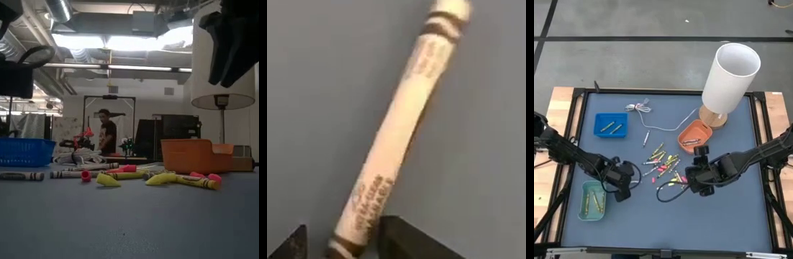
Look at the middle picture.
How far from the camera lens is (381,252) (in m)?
0.100

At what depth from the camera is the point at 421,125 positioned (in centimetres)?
11.9

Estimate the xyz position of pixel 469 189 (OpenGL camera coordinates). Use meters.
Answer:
(0.019, -0.016, -0.123)

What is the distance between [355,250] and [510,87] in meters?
0.062

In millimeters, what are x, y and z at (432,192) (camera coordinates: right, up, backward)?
(9, -17, -119)

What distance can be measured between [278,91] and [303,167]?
0.021 metres

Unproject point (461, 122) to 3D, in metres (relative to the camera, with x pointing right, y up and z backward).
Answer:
(0.017, 0.002, -0.123)

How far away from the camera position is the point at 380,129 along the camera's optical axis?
111mm

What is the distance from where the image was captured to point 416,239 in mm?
92

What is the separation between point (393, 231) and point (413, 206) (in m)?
0.023

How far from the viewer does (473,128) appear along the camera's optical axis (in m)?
0.124

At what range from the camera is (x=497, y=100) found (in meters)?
0.127

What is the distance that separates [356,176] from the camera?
11.3cm

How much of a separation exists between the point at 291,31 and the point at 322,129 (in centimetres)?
2.6

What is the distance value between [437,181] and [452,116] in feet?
0.059

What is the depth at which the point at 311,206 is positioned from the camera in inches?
4.27

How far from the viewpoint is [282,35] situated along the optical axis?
0.357 feet
